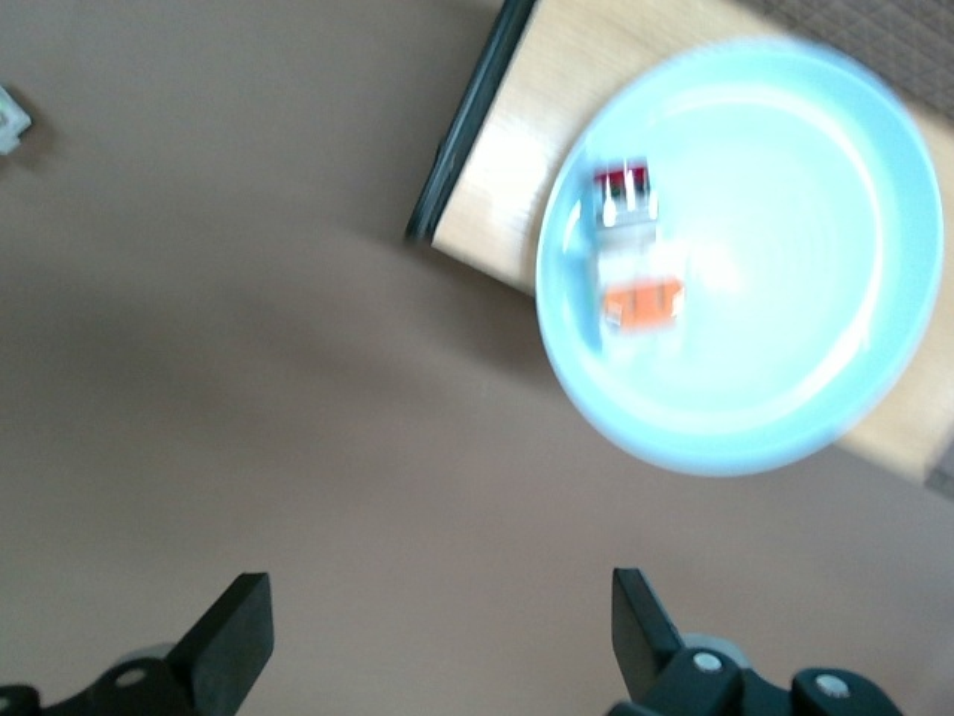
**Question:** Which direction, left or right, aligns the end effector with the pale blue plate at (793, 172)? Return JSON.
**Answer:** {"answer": "right"}

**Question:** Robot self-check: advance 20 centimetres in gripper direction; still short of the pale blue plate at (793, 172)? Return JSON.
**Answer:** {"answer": false}

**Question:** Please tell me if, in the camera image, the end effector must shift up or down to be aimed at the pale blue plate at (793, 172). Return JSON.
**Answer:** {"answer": "up"}

